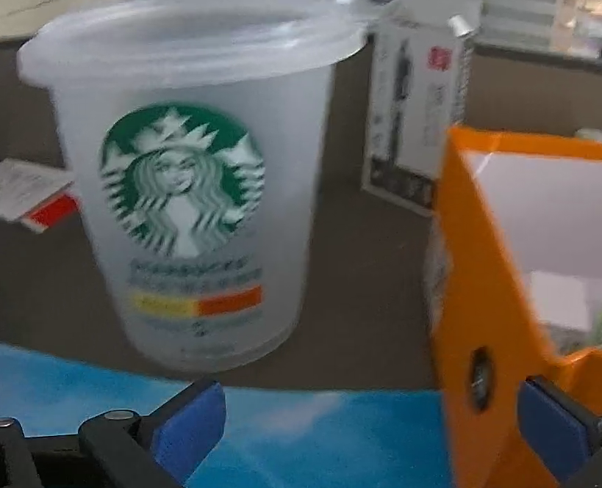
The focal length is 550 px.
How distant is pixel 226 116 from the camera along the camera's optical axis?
20.4 cm

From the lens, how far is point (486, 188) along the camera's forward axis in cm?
31.9

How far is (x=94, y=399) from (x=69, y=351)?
0.184 feet

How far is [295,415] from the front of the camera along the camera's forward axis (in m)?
0.257

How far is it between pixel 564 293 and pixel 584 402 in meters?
0.162

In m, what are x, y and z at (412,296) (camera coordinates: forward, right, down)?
(0.341, 0.070, 0.033)

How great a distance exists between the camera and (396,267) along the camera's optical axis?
1.204 ft

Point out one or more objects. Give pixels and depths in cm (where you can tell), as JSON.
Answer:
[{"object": "tall white carton", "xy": [417, 114], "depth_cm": 39.3}, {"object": "lid", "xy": [188, 59], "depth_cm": 18.5}, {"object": "colourful desk mat", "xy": [5, 407]}]

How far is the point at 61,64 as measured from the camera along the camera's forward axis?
185 mm

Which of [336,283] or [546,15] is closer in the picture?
[336,283]

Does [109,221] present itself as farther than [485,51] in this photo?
No

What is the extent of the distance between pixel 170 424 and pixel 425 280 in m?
0.253

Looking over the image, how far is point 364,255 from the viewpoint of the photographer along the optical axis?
38.2 cm

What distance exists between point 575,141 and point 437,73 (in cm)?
11.3

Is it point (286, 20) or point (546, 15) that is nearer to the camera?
point (286, 20)

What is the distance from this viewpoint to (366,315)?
1.069 feet

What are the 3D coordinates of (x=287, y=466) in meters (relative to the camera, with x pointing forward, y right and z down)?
(0.231, -0.008, 0.099)

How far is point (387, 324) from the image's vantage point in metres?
0.318
